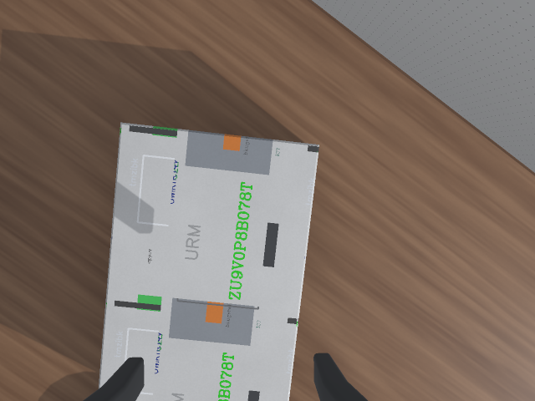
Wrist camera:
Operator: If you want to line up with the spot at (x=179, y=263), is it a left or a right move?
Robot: Left, no doubt.
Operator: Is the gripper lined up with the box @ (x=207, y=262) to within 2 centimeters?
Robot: no
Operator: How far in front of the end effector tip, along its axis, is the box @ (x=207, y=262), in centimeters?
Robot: About 3.9 centimeters along the axis.
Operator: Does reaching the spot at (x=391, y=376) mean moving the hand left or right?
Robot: I'm going with right.
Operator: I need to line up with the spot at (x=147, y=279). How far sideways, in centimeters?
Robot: 3.8 centimeters left.
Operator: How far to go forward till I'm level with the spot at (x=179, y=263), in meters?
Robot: Around 0.040 meters to go.
